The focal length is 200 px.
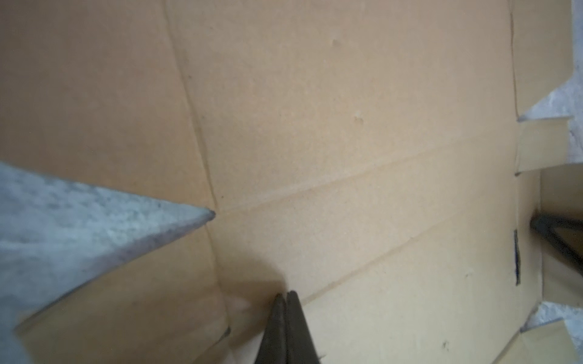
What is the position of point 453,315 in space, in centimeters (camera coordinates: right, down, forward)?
(13.1, 9.3, 15.9)

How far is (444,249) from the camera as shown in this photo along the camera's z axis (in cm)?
15.1

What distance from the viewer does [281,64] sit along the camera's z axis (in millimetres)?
90

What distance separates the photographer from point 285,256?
0.097 m

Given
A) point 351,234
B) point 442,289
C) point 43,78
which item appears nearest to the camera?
point 43,78

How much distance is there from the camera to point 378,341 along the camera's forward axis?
0.406 ft

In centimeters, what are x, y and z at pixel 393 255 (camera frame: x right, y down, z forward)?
(6.7, 3.9, 12.6)

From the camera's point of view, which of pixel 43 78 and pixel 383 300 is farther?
pixel 383 300

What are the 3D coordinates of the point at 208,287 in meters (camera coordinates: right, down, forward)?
(-0.032, 0.038, 0.084)

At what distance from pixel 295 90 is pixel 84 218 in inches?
3.58

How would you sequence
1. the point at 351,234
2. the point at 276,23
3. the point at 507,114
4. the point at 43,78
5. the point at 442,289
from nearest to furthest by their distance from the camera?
1. the point at 43,78
2. the point at 276,23
3. the point at 351,234
4. the point at 442,289
5. the point at 507,114

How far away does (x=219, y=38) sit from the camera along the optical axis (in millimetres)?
79

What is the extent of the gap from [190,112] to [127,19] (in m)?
0.032

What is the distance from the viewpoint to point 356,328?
11.7cm

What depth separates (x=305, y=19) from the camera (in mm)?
94

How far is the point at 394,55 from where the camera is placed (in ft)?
0.391

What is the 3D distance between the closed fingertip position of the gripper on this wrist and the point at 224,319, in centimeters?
2.6

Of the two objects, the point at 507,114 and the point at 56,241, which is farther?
the point at 507,114

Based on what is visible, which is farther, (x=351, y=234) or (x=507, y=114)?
(x=507, y=114)

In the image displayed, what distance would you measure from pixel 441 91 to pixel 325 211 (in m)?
0.121

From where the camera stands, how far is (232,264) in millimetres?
88

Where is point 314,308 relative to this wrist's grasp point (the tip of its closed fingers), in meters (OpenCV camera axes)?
(0.016, 0.007, 0.011)

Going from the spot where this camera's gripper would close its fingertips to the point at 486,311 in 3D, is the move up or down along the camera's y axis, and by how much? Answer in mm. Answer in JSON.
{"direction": "down", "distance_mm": 53}

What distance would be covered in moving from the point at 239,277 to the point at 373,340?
0.094 metres

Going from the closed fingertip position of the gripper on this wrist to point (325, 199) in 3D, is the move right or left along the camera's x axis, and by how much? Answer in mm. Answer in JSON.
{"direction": "right", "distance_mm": 21}

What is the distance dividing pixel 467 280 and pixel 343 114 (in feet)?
0.562

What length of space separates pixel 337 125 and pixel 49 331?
0.430 feet
